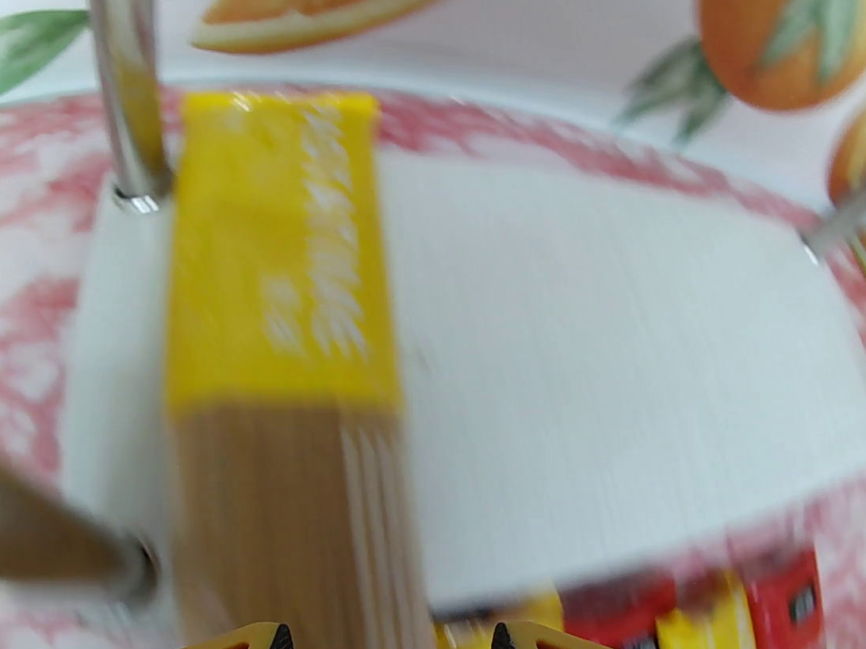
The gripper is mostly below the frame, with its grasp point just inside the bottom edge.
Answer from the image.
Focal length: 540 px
Input: State the gripper-frame displacement from the fingertips to the chrome leg.
Output: left: 8.2 centimetres, up: 10.5 centimetres and forward: 12.2 centimetres
